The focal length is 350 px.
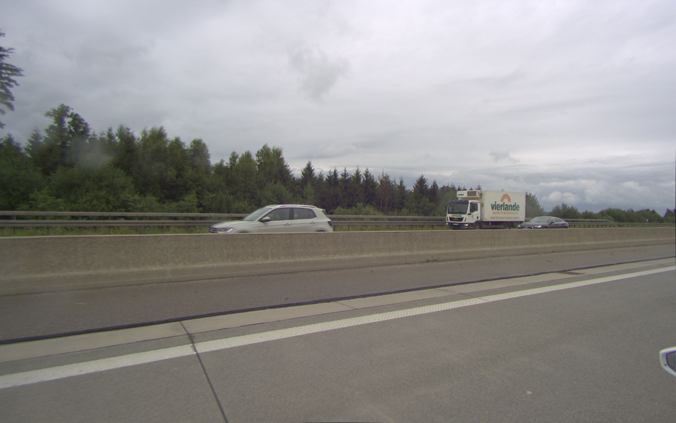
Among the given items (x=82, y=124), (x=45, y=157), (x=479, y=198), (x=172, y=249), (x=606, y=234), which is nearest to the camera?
(x=172, y=249)

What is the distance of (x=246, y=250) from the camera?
7665 millimetres

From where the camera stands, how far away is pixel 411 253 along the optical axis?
10.0m

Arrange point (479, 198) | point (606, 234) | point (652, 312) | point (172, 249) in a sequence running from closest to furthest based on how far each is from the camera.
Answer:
point (652, 312)
point (172, 249)
point (606, 234)
point (479, 198)

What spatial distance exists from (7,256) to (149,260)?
6.67 feet

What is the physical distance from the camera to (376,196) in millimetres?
70898

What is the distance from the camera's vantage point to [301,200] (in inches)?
2137

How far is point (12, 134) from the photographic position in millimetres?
48248

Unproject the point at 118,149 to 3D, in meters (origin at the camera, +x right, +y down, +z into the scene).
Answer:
(-27.50, -7.67, 42.92)

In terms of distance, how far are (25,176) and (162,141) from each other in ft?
48.6

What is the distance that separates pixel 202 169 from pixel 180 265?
50.5 metres

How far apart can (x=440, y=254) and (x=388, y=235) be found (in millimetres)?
2024

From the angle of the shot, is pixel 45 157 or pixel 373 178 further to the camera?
pixel 373 178

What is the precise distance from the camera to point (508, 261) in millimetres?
10625

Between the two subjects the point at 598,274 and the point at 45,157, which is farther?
the point at 45,157

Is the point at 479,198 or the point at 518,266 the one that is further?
the point at 479,198

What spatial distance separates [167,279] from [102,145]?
44691mm

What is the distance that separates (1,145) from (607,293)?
204ft

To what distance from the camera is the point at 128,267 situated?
6.49 metres

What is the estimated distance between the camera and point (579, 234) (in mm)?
15389

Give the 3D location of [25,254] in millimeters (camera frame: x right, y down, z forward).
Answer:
(-5239, 644, 5762)

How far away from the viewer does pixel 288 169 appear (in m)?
61.7

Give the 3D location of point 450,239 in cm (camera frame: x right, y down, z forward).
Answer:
(350, 79, 1104)
